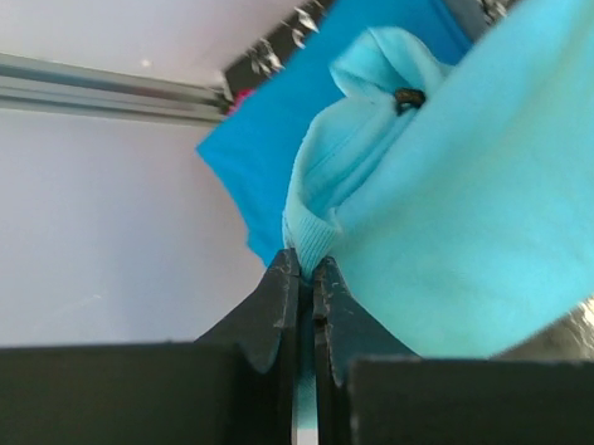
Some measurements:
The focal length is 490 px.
Camera-to-pixel x=555, y=282 range? Give it in centimeters. Round it. Don't use digits.
Answer:
twenty centimetres
I'd like the distance from the camera to pixel x=335, y=308. Give it in centimeters. Round it. Don't use digits.
Answer:
ten centimetres
Calculate the distance from pixel x=73, y=111 to pixel x=42, y=210. Give it in centimeters. Round it. Don't use digits.
Answer:
ten centimetres
What distance separates pixel x=59, y=181 from the camera? Give it in centimeters. Round it. Don't use digits.
Answer:
thirty-eight centimetres
farther from camera: pixel x=73, y=111 than pixel x=485, y=278? (Y/N)
Answer:
Y
